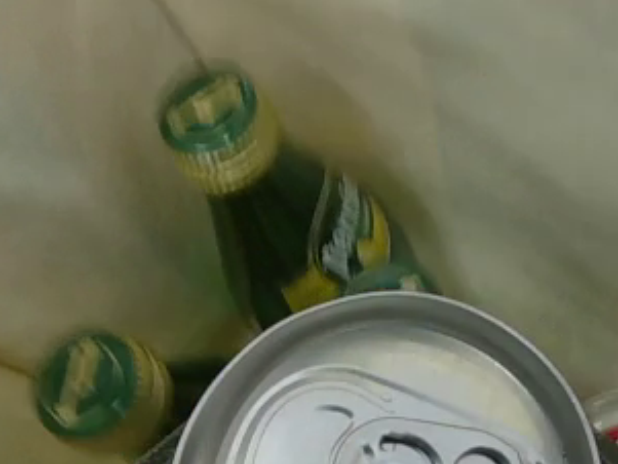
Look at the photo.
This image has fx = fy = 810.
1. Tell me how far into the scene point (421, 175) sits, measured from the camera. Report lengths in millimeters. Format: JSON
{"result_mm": 247}
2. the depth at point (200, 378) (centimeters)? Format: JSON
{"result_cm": 21.1}
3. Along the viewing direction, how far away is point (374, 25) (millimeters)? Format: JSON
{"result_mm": 184}
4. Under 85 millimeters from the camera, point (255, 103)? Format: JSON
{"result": false}
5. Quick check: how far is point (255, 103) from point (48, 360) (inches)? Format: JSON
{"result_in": 3.0}
